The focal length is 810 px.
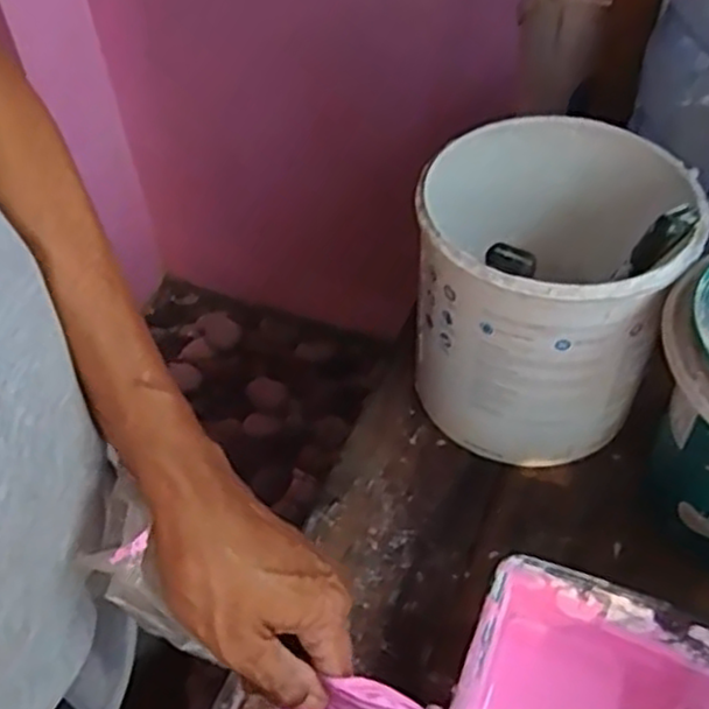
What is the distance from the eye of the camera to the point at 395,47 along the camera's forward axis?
1.344 metres

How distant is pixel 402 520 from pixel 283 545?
26.2 cm

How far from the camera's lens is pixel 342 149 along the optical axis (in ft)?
5.096

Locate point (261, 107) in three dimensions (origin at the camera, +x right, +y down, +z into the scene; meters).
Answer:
(-0.182, -0.481, 1.584)

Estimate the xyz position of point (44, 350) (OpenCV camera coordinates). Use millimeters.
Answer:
(-125, -2, 323)

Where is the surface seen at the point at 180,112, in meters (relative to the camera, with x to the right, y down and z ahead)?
(-0.360, -0.498, 1.667)

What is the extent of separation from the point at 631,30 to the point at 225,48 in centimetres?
101.8

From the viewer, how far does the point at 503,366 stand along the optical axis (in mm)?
545

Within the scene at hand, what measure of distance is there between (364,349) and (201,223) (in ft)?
1.569

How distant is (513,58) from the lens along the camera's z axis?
1.234 meters

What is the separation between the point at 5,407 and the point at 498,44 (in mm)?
1105

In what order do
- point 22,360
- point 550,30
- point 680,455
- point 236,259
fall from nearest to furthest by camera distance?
point 22,360 → point 680,455 → point 550,30 → point 236,259

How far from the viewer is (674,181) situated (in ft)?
1.842

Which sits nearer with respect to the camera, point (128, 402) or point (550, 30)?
point (128, 402)

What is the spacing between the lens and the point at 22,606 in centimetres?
30.0

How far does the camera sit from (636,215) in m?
0.611

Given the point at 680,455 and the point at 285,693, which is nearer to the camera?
the point at 285,693

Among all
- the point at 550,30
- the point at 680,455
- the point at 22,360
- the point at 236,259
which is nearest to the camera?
the point at 22,360

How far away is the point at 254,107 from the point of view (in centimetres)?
159.1

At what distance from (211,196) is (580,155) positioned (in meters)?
1.269

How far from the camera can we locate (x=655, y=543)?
1.884ft

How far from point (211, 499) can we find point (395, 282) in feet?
4.401
